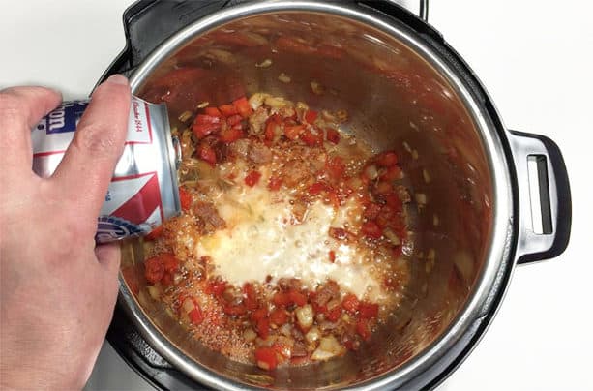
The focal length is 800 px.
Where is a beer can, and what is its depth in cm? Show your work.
Position in the image: (132, 172)
Endpoints: (48, 114), (180, 209)
Apparent size = √((180 − 48)² + (209 − 114)²) = 163 px
Real size ≈ 8.4 cm
Depth = focal length × real size ÷ apparent size = 800 × 8.4 ÷ 163 = 41.2 cm
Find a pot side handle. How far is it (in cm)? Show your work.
Position in the image: (548, 196)
Endpoints: (535, 135), (546, 258)
Apparent size = √((546 − 535)² + (258 − 135)²) = 123 px
Real size ≈ 7.4 cm
Depth = focal length × real size ÷ apparent size = 800 × 7.4 ÷ 123 = 48.1 cm
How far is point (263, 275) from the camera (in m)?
0.569
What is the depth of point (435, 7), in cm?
57.9
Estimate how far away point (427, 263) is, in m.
0.566
